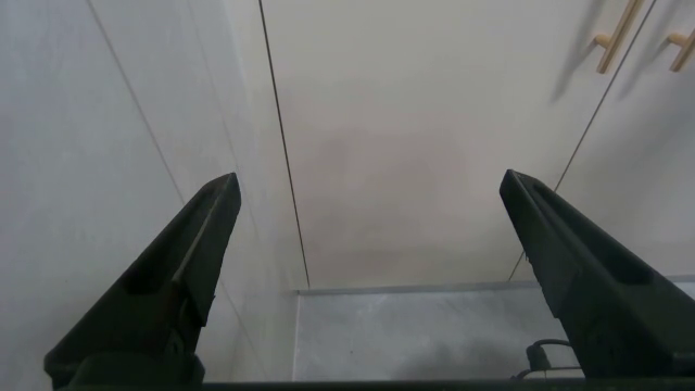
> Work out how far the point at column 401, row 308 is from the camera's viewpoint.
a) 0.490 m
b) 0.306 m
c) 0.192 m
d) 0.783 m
d
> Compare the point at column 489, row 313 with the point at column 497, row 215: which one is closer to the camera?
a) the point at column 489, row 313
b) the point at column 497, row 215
b
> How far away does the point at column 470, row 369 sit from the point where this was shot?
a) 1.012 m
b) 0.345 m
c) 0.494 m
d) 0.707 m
d
